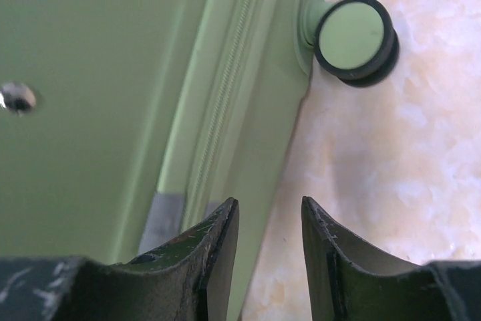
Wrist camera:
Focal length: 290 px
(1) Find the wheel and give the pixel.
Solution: column 355, row 37
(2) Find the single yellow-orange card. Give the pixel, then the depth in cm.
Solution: Not visible.
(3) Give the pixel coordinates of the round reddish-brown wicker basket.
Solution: Not in the image.
